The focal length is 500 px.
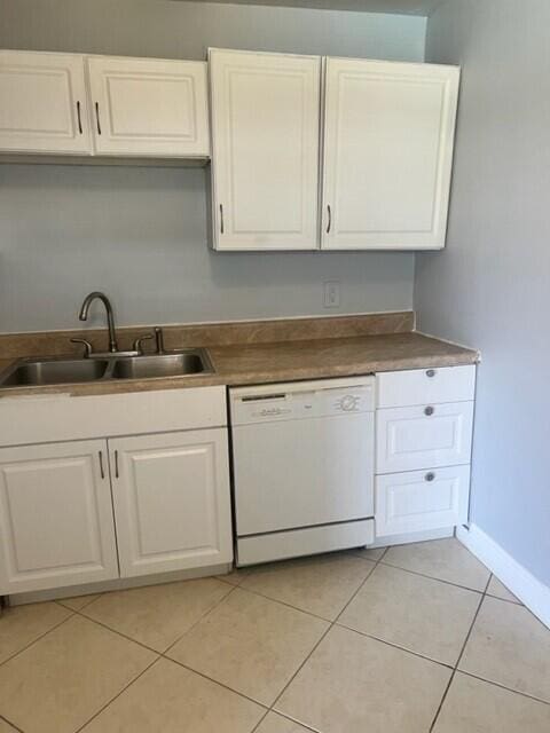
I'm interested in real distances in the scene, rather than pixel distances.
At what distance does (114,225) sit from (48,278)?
37 centimetres

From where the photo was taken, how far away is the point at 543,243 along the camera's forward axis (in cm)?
170

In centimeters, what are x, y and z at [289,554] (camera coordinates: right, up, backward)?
(6, -77, -206)

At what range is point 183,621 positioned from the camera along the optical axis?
182cm

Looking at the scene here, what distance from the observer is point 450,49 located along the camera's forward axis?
215 cm

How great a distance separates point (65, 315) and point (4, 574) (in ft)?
3.53

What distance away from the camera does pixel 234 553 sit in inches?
79.7

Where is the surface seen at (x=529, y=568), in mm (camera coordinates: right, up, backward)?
(944, -749, -1856)

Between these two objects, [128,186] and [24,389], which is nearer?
[24,389]

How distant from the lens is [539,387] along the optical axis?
1.76m

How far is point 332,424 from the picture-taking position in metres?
1.98

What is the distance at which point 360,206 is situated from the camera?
2.13m

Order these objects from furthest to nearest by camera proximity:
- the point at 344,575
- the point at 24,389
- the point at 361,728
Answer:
the point at 344,575
the point at 24,389
the point at 361,728

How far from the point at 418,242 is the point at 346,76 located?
738 millimetres

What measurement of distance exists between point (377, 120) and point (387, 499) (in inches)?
62.3

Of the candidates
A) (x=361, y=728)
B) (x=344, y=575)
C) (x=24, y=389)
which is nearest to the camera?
(x=361, y=728)

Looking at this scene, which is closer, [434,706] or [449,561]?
[434,706]

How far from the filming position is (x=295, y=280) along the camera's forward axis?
2461 mm

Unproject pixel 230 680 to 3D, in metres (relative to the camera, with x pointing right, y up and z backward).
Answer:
(-0.14, -0.98, -1.56)

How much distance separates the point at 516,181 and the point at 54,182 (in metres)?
1.84

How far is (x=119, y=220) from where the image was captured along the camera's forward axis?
7.29ft

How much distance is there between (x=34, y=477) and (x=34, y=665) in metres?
0.61
